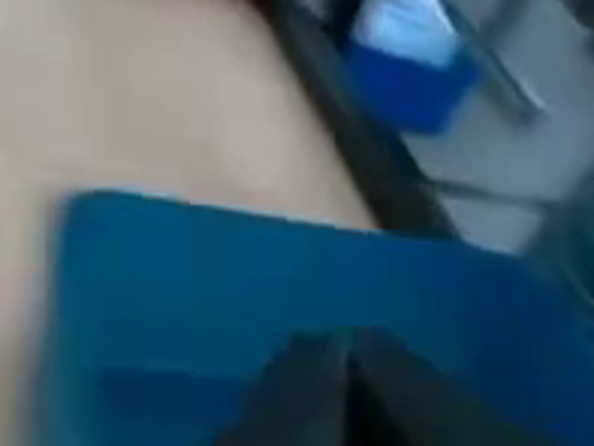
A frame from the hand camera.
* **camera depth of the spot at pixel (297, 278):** 13.2 in
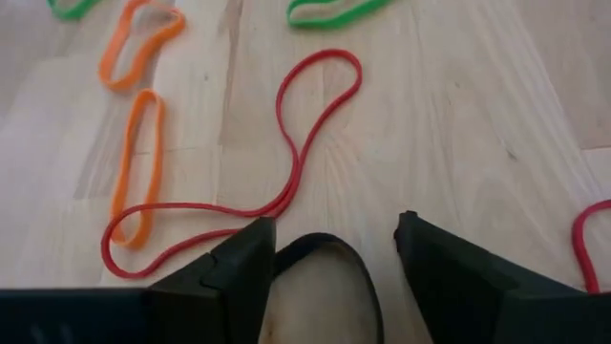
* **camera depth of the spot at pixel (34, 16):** 8.8 in
